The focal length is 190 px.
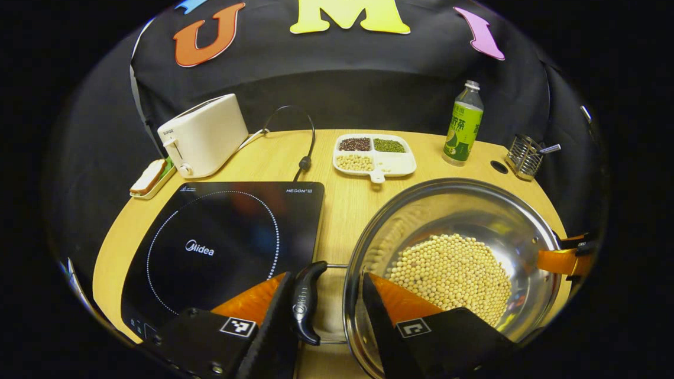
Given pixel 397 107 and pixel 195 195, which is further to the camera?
pixel 397 107

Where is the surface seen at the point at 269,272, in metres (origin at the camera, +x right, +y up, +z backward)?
(-0.060, -0.085, -0.147)

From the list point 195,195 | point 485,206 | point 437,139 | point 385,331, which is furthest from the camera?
point 437,139

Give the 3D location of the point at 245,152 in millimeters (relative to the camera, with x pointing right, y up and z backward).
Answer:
(-223, 105, -418)

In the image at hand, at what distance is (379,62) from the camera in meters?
0.407

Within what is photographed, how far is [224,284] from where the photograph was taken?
0.132m

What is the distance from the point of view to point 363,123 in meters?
0.549

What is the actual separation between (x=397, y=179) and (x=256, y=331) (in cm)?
30.1

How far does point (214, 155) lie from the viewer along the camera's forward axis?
1.108 feet

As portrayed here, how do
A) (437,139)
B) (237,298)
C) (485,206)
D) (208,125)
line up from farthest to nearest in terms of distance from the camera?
(437,139) > (208,125) > (485,206) > (237,298)

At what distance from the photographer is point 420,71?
411mm

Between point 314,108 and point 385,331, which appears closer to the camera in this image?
point 385,331

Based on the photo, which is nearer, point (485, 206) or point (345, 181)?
point (485, 206)

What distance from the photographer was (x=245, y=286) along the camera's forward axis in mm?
134

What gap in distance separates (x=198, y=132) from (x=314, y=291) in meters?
0.366

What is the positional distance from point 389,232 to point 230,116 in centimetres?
44.8

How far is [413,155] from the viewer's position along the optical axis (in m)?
0.333

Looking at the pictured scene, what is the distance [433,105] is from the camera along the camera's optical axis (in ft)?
1.591

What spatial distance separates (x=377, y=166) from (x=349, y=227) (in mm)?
142

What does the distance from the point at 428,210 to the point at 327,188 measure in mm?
163

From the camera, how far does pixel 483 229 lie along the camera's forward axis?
0.192 metres

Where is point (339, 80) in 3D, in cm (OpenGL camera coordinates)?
(0.9, 35.0, -45.3)

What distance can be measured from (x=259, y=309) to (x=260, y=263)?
7.8cm
